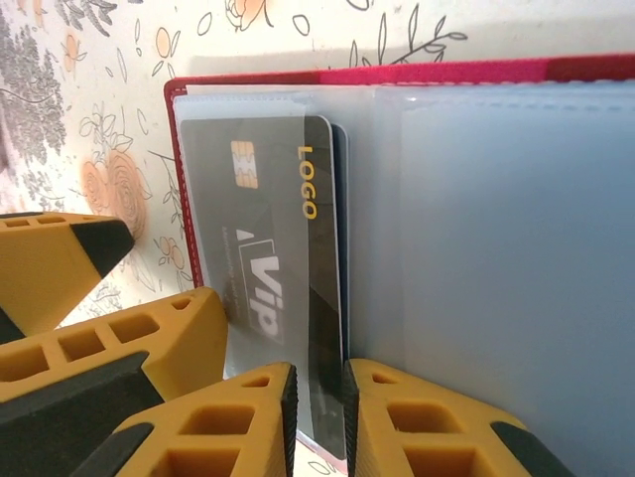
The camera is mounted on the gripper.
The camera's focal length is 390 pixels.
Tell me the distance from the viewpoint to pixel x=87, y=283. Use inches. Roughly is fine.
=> 7 in
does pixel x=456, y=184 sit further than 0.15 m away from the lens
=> no
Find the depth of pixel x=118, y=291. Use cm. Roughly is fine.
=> 21 cm
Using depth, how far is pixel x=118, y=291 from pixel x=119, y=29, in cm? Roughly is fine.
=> 13 cm
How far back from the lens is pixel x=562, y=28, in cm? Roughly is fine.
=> 6 cm
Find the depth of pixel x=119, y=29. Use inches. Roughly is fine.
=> 6 in
